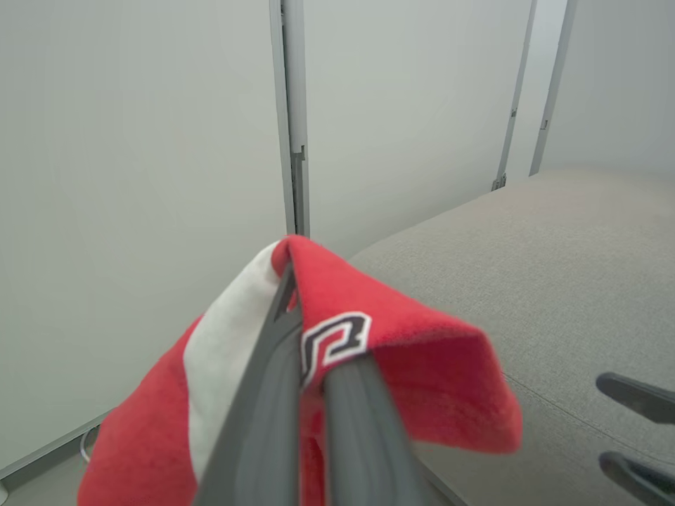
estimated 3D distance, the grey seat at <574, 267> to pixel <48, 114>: 82 centimetres.
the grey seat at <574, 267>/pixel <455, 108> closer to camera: The grey seat at <574, 267>.
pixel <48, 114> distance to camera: 43 centimetres.
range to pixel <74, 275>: 53 centimetres.
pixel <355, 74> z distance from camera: 74 centimetres.
